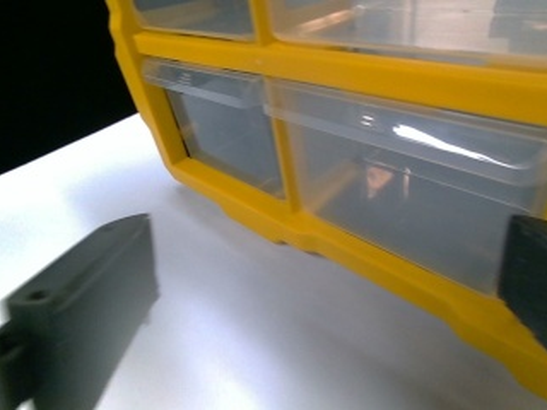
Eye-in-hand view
pixel (147, 337) distance from lens = 20 centimeters
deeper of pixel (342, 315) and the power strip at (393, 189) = no power strip in this image
can see the bottom-row drawer = yes
